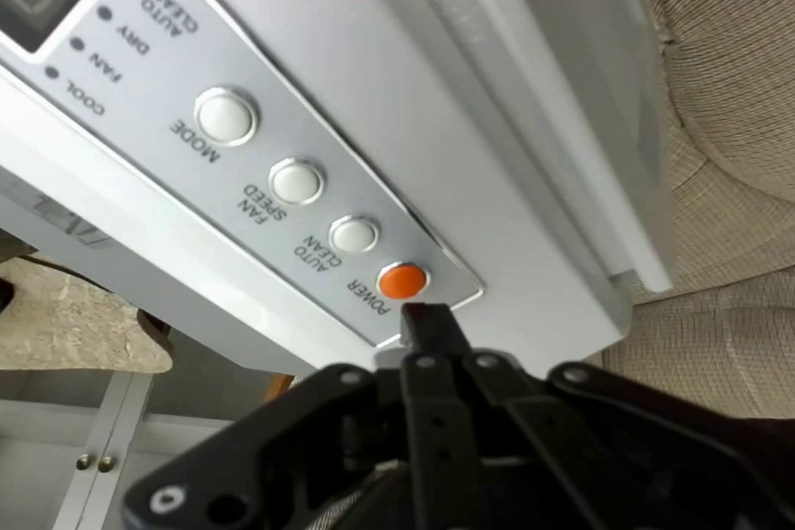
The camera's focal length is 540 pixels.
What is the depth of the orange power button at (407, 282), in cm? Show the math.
Actual size ≈ 1.7 cm
Edge pixels: (376, 282), (429, 282)
Size in the image = 429 − 376 = 53 px
Distance = focal length × actual size ÷ size in the image = 540 × 1.7 ÷ 53 = 17.3 cm
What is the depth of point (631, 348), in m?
0.80
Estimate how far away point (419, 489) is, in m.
0.08
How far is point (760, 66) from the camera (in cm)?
47.6
